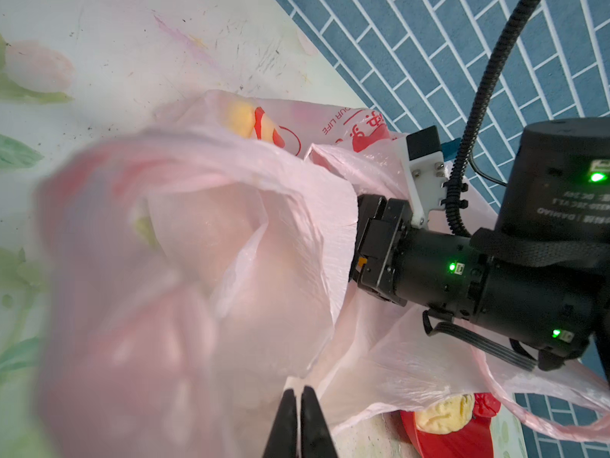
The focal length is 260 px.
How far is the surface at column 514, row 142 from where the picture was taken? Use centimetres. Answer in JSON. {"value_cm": 66.6}
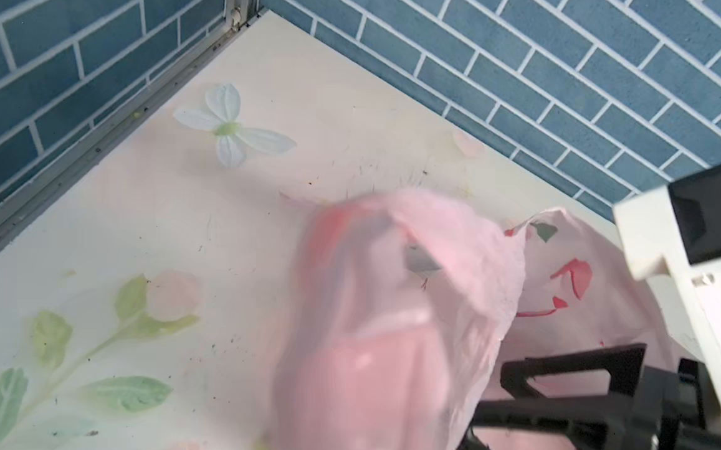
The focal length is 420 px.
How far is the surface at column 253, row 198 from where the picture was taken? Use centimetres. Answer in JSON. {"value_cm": 45.0}
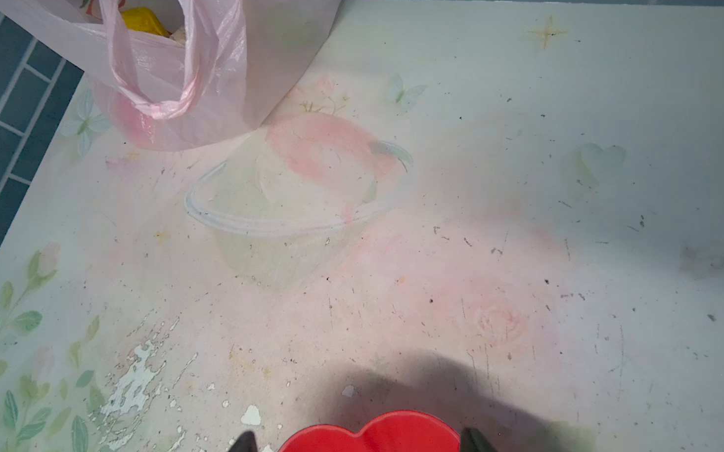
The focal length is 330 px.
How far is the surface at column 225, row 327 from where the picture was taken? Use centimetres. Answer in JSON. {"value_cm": 34.4}
